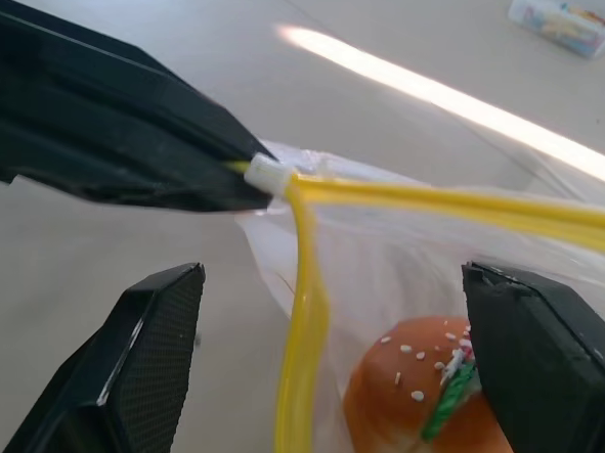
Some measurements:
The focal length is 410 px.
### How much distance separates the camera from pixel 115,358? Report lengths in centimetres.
about 6.0cm

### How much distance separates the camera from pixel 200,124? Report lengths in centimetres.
about 8.1cm

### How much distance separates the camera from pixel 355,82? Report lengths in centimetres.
about 29.2cm

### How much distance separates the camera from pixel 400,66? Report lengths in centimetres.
about 31.7cm

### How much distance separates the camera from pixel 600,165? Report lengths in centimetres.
about 27.3cm

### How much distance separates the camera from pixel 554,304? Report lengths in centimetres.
about 6.9cm

